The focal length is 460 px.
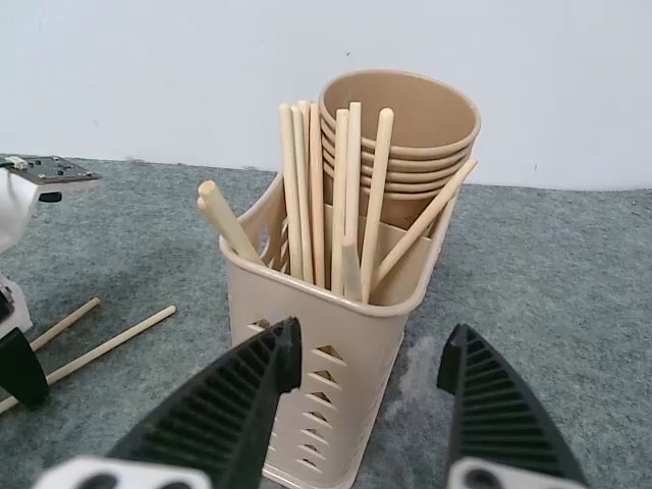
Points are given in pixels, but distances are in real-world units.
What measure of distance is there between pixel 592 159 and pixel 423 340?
0.33 metres

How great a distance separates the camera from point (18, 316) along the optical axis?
0.22m

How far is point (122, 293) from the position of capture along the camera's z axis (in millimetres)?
340

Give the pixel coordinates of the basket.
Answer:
(336, 337)

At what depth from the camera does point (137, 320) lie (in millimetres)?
324

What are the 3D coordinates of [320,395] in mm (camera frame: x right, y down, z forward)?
(-7, 66, 202)

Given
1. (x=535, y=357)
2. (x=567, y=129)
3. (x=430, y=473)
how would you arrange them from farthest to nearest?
(x=567, y=129)
(x=535, y=357)
(x=430, y=473)

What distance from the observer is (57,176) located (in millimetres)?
253

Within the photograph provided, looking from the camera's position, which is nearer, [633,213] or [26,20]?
[26,20]

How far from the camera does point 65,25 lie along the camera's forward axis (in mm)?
390

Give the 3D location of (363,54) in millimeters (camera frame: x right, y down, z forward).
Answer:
(24, -174, 421)

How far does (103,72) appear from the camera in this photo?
417 millimetres

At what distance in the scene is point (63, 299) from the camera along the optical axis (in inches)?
12.99

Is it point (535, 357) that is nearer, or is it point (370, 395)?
point (370, 395)

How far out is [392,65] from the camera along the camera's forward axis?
1.414 feet

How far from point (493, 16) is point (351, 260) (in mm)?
365

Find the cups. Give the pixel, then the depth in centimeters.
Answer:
(402,126), 24.9 centimeters

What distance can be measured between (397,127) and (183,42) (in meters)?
0.26

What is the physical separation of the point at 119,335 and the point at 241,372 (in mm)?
239
